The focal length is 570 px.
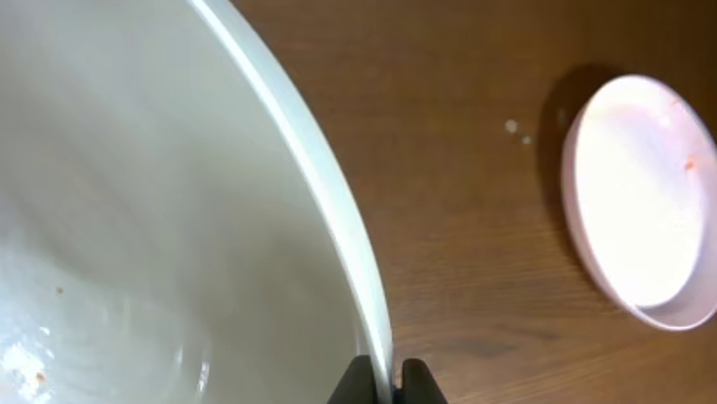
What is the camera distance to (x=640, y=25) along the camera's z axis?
46.8 centimetres

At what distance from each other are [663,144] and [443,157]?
0.717ft

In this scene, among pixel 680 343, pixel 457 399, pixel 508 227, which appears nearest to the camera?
pixel 457 399

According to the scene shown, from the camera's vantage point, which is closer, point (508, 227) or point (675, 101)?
point (508, 227)

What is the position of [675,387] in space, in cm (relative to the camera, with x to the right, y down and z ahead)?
(22.7, 13.3, 40.0)

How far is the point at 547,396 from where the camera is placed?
343mm

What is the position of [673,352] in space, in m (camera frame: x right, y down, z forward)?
(0.230, 0.109, 0.406)

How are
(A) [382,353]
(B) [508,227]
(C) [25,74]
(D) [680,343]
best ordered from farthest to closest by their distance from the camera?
1. (D) [680,343]
2. (B) [508,227]
3. (C) [25,74]
4. (A) [382,353]

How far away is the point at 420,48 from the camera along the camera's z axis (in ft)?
1.135

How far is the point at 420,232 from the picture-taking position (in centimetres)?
32.1

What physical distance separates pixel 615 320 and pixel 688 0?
0.332 m

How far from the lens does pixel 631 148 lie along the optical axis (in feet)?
1.380

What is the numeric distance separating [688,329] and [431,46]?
0.261 m

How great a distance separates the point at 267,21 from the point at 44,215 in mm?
194

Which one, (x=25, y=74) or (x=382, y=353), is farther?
(x=25, y=74)

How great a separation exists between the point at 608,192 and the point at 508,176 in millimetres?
93

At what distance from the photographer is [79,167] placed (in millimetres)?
129

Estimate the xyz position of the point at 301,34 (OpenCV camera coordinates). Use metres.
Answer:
(-0.031, -0.091, 0.308)

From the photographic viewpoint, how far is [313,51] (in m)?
0.309

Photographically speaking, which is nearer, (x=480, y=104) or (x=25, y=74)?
(x=25, y=74)

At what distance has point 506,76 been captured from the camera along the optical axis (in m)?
0.377

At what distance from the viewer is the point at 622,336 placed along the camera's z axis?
384 mm

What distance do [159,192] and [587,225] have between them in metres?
0.326
